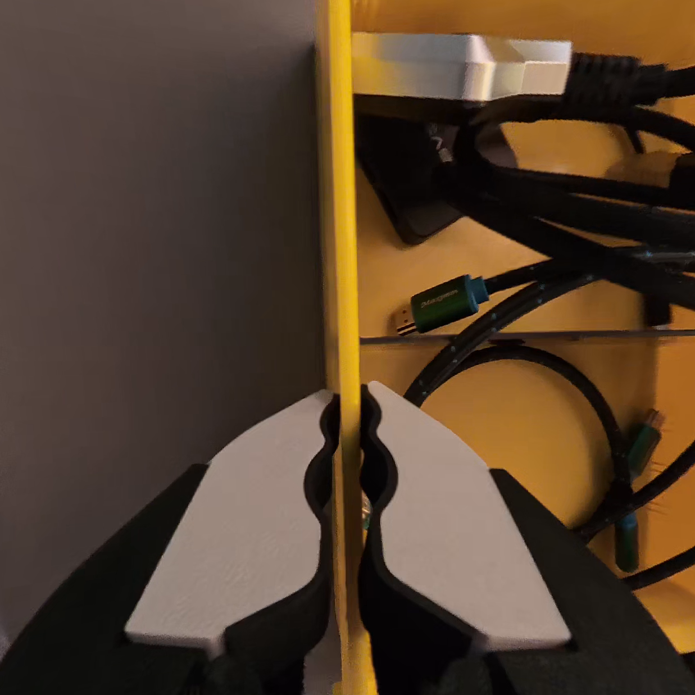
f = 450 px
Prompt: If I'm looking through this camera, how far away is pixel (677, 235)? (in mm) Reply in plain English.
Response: Seen from the camera, pixel (677, 235) lies at a depth of 114 mm.

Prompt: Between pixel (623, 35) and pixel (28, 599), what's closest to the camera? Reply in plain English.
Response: When pixel (623, 35) and pixel (28, 599) are compared by distance to the camera, the closer is pixel (28, 599).

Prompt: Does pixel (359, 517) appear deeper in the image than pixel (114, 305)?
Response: nope

